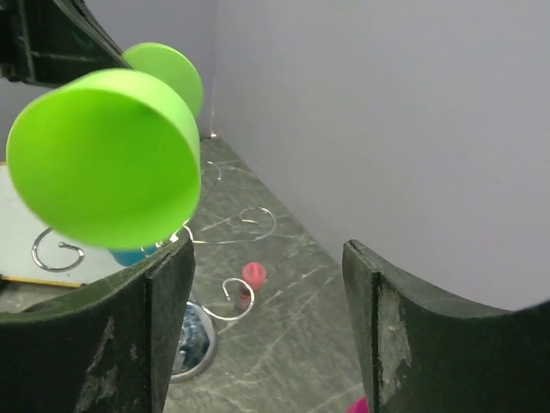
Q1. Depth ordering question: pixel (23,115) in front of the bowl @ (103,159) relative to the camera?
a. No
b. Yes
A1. b.

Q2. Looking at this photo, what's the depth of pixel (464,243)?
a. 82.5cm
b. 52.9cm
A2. b.

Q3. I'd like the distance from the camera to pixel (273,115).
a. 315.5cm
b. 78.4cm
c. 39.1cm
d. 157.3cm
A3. b.

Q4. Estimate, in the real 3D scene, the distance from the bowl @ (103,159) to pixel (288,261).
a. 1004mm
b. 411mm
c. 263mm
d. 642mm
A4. d.

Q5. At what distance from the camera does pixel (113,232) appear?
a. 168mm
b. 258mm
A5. a.

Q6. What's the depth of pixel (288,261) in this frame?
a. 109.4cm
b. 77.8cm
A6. b.

